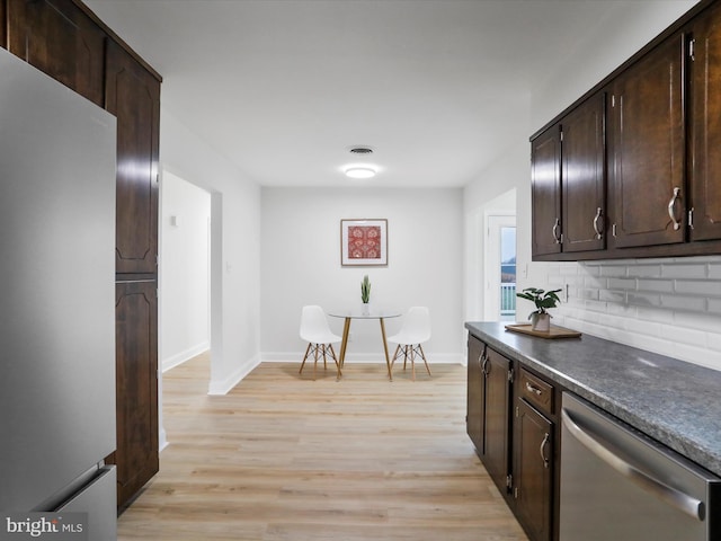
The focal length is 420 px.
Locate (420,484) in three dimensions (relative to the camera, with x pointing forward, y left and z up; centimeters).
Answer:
(246, -35, -125)

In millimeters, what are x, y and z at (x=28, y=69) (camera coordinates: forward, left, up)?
(876, 690, 418)

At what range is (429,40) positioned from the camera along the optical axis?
205 cm

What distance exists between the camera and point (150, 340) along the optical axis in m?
2.37

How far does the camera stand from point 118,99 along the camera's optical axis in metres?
2.05

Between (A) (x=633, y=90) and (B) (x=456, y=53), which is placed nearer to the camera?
(A) (x=633, y=90)

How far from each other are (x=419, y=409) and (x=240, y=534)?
82.4 inches

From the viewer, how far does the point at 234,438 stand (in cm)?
311

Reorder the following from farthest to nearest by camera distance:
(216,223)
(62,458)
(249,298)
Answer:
(249,298)
(216,223)
(62,458)

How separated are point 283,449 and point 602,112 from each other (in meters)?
2.73

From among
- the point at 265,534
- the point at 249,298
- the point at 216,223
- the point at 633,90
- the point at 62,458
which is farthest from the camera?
the point at 249,298

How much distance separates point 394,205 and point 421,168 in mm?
1163

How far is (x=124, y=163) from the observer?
206 centimetres

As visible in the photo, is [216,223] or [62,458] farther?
[216,223]

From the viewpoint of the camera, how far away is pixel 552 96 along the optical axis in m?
2.43

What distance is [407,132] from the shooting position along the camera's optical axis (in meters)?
3.39

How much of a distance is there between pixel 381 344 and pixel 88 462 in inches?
188

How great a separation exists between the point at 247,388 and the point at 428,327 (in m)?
2.17

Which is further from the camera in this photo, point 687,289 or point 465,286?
point 465,286

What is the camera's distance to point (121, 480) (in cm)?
210

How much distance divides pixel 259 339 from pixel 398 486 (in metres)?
3.59

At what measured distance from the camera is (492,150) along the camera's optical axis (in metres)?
3.91

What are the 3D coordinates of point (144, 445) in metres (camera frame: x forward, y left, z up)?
(2.33, 1.19, -0.97)
